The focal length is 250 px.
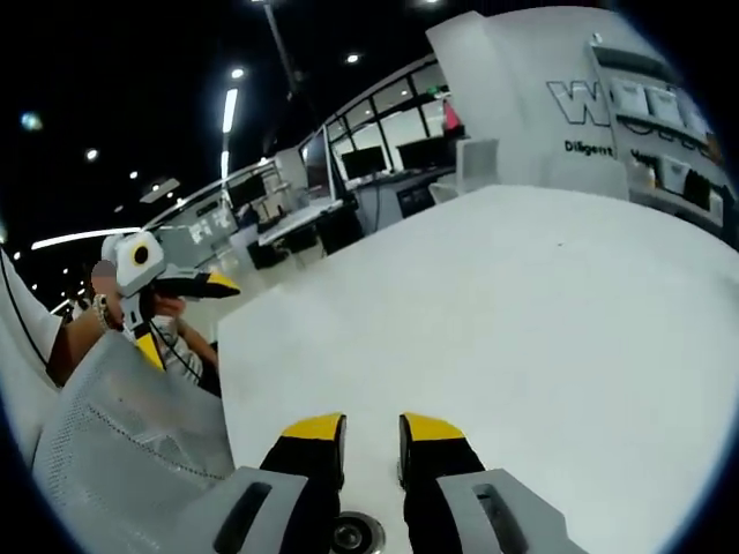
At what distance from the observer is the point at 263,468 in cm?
6.1

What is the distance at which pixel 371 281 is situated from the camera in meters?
0.438

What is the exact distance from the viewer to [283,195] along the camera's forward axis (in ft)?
13.570

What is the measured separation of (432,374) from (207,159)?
5073 mm

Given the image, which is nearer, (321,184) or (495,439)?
(495,439)

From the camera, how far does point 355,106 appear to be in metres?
3.381

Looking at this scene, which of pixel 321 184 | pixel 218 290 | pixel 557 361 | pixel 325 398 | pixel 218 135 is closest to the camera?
pixel 557 361

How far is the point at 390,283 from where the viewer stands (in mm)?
410

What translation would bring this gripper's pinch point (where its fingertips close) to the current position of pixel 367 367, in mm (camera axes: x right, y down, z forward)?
(-9, 19, 134)

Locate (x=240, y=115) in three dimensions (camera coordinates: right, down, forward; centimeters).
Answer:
(-198.8, -269.0, 254.2)

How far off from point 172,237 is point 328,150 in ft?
17.005

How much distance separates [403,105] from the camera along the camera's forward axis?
2824 mm

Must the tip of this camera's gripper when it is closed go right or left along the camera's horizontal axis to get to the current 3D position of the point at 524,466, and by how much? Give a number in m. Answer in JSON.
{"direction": "right", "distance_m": 0.106}

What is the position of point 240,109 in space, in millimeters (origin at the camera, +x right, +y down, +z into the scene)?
(-1881, -2645, 2345)

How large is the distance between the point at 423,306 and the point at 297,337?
0.189 metres

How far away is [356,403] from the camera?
22.1 cm

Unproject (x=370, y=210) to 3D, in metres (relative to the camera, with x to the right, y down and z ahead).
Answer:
(-0.023, -0.775, 2.172)

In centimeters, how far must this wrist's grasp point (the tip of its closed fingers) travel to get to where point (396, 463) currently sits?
7.9

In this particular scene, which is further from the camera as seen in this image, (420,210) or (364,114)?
(364,114)

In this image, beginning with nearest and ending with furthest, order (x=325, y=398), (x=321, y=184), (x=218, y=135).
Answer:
(x=325, y=398) → (x=321, y=184) → (x=218, y=135)

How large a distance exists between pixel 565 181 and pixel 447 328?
1192 mm

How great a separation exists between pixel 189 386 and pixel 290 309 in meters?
0.232

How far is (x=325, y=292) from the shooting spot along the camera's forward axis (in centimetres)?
45.3

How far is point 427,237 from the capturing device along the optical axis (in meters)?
0.548

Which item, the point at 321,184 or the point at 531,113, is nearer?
the point at 321,184

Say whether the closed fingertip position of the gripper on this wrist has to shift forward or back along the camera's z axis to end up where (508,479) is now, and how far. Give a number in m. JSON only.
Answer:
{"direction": "back", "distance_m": 0.081}

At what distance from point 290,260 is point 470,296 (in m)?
3.440
